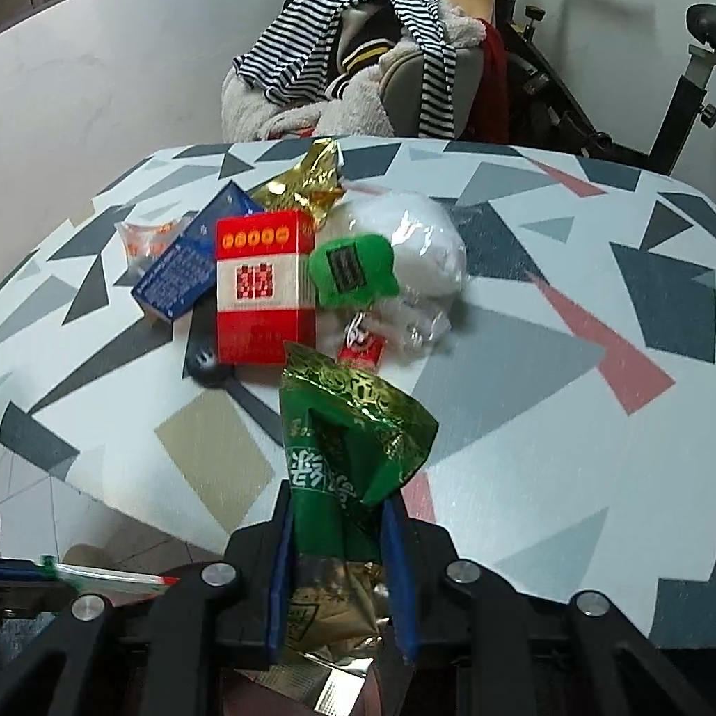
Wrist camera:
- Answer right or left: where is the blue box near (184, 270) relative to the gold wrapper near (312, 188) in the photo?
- Left
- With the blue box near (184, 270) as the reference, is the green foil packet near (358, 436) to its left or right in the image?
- Right
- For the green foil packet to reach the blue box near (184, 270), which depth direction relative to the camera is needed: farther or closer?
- Farther
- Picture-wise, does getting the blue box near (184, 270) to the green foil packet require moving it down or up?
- Down
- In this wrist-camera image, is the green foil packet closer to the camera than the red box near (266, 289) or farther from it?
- Closer
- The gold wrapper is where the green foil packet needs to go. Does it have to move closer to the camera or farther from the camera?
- Farther
